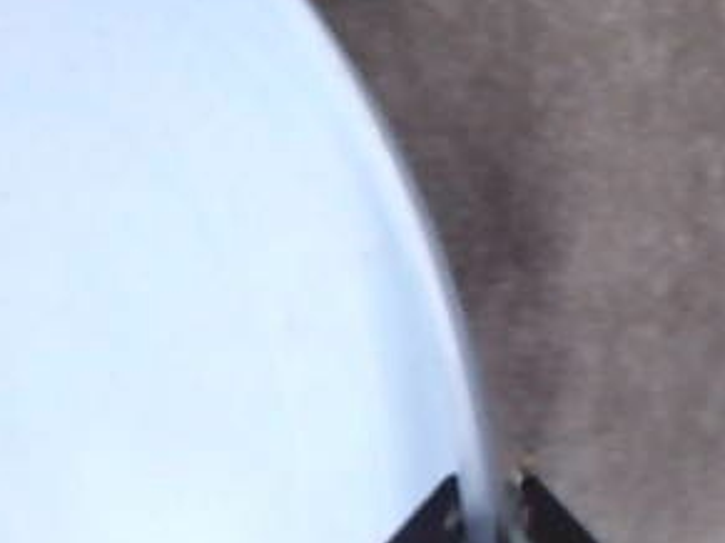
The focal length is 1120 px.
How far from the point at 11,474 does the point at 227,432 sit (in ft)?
0.15

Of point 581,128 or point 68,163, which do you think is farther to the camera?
point 581,128

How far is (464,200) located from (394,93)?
0.03 meters

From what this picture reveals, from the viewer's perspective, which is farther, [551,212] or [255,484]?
[551,212]

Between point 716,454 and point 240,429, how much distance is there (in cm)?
8.1

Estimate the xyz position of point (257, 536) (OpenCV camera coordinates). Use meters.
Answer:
(-0.015, 0.039, 0.167)

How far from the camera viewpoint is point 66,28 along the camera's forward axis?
6.59 inches

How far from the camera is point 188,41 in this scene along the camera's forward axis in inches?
6.15

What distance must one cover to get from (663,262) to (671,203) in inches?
0.42

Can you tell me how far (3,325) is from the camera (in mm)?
188

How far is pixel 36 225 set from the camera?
0.18 meters

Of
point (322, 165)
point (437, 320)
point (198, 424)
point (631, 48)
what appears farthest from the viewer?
point (631, 48)

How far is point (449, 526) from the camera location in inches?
4.44

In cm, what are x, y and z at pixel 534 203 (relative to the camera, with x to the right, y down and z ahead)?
(3.2, -1.3, 20.5)

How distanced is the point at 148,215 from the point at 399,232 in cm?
6.1

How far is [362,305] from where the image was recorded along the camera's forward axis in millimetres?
149

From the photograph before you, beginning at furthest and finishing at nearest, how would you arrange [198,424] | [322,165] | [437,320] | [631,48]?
1. [631,48]
2. [198,424]
3. [322,165]
4. [437,320]

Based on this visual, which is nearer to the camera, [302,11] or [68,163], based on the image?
[302,11]

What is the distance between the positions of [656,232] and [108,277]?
0.09 metres

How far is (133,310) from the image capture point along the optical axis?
0.17m

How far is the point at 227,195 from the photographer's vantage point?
16.0 centimetres

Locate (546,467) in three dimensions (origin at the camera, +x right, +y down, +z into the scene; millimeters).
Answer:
(33, 36, 202)

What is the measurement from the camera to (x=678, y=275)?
19.1 centimetres
